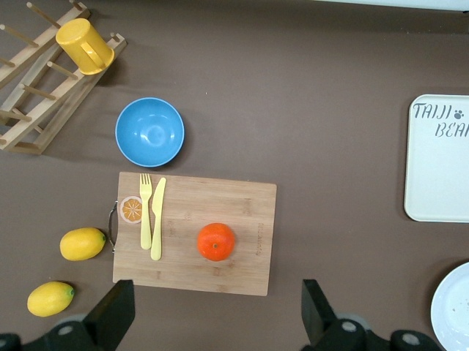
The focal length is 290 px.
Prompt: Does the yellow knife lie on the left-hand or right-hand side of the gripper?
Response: I'm going with left.

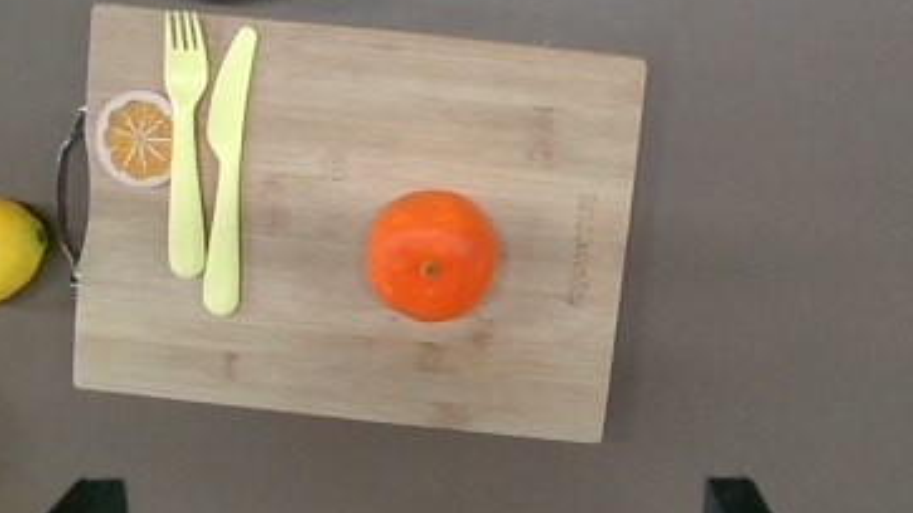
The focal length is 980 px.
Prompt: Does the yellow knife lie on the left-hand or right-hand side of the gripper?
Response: I'm going with left.

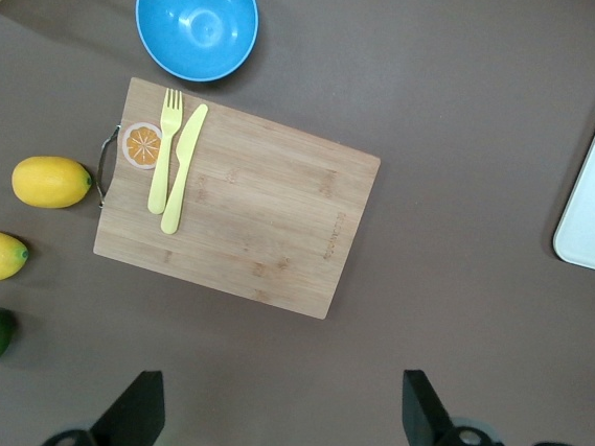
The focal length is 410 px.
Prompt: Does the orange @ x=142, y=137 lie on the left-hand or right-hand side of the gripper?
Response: I'm going with left.

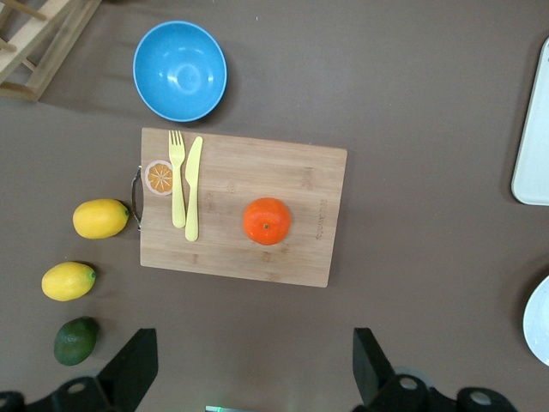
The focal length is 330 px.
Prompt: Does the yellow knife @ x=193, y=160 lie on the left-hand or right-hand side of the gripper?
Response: I'm going with left.

